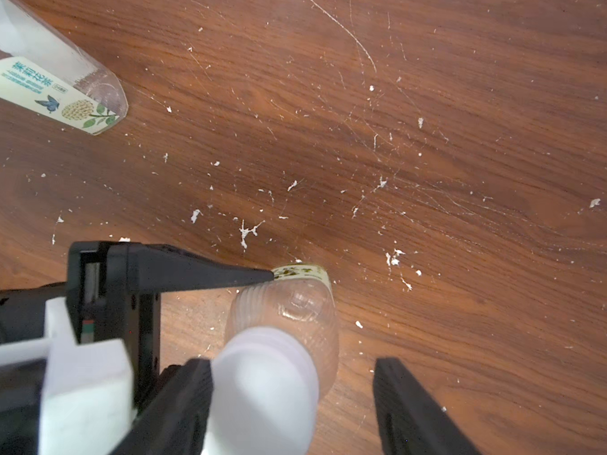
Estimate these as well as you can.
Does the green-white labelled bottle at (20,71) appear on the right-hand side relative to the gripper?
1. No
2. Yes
1
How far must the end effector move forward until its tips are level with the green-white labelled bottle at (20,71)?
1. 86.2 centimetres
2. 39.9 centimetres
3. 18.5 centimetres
3
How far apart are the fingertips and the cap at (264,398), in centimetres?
1.0 centimetres
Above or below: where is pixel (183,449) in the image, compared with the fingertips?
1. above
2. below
2
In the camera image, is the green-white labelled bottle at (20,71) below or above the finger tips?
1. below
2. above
2
